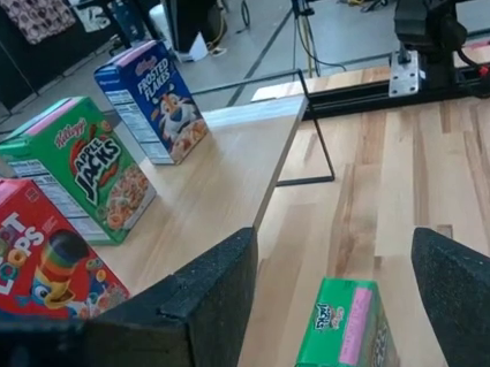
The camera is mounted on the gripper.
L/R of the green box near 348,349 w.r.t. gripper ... right
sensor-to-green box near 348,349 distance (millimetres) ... 231
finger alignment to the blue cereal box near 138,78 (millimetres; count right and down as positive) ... (-181, -21)
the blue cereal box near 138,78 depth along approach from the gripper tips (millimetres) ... 302
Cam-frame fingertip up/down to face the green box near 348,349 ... down
